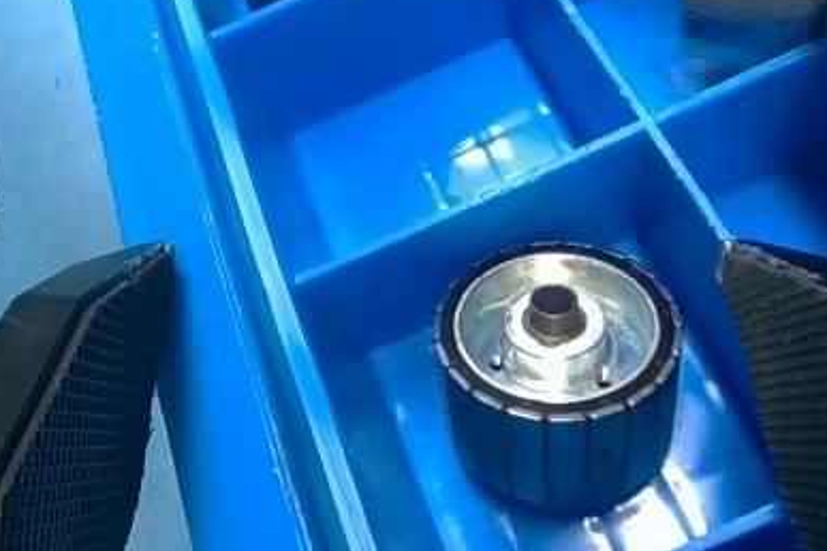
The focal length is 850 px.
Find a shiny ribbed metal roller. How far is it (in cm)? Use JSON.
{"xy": [556, 336], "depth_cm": 11.2}
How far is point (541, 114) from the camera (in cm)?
15.7
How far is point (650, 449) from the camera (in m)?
0.113
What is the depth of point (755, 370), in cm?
9.0
